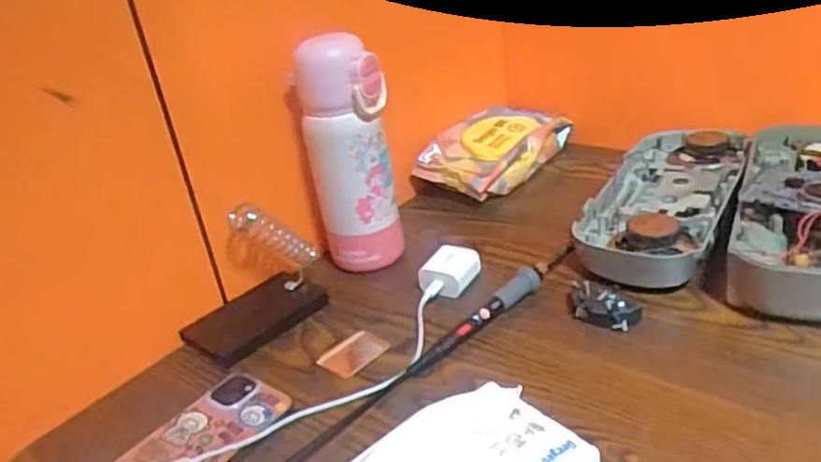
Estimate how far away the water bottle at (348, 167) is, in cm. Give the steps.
Endpoints: (329, 32), (376, 270)
Real size ≈ 21.4 cm
Size in pixels = √((376 - 329)² + (270 - 32)²) = 243 px
Focal length ≈ 690 px
Depth = focal length · real size / size in pixels = 690 · 21.4 / 243 = 60.8 cm
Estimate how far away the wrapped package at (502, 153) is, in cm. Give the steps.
Endpoints: (411, 174), (572, 122)
Real size ≈ 19.2 cm
Size in pixels = √((572 - 411)² + (174 - 122)²) = 169 px
Depth = focal length · real size / size in pixels = 690 · 19.2 / 169 = 78.4 cm
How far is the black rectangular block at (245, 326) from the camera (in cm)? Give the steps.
Endpoints: (200, 351), (313, 282)
Real size ≈ 11.4 cm
Size in pixels = √((313 - 200)² + (351 - 282)²) = 132 px
Depth = focal length · real size / size in pixels = 690 · 11.4 / 132 = 59.6 cm
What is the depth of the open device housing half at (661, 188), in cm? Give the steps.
Endpoints: (691, 129), (623, 285)
Real size ≈ 16.2 cm
Size in pixels = √((691 - 623)² + (285 - 129)²) = 170 px
Depth = focal length · real size / size in pixels = 690 · 16.2 / 170 = 65.8 cm
